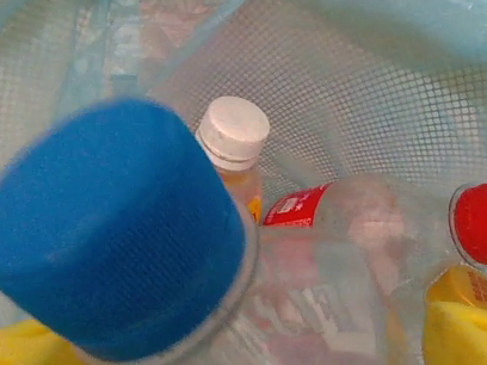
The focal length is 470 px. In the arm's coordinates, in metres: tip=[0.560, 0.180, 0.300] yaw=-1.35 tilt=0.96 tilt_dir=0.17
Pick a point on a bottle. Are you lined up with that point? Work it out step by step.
Bottle: at (411, 233)
Spot straight below the gripper: (263, 328)
Offset right in the image ~ 0.071 m
Offset up in the image ~ 0.053 m
Image right, in the arm's axes = (cos(yaw), sin(yaw)) = (cos(-1.35), sin(-1.35)) = (0.219, -0.976)
Image up, in the arm's axes = (-sin(yaw), cos(yaw)) = (0.976, 0.219)
Move = offset right * image right + offset up * image up = 0.071 * (0.219, -0.976) + 0.053 * (0.976, 0.219) = (0.067, -0.058) m
Goal = tip + move = (0.560, 0.180) + (0.067, -0.058) = (0.627, 0.122) m
Distance to move = sqrt(0.067**2 + (-0.058)**2) = 0.089 m
Lined up (within 0.02 m)? 0.089 >= 0.02, so no
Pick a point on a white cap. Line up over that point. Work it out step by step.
White cap: at (233, 129)
Spot straight below the gripper: (263, 328)
Offset right in the image ~ -0.007 m
Offset up in the image ~ 0.095 m
Image right, in the arm's axes = (cos(yaw), sin(yaw)) = (cos(-1.35), sin(-1.35)) = (0.219, -0.976)
Image up, in the arm's axes = (-sin(yaw), cos(yaw)) = (0.976, 0.219)
Move = offset right * image right + offset up * image up = -0.007 * (0.219, -0.976) + 0.095 * (0.976, 0.219) = (0.091, 0.028) m
Goal = tip + move = (0.560, 0.180) + (0.091, 0.028) = (0.651, 0.208) m
Distance to move = sqrt(0.091**2 + 0.028**2) = 0.095 m
Already lined up (within 0.02 m)? 0.095 >= 0.02, so no
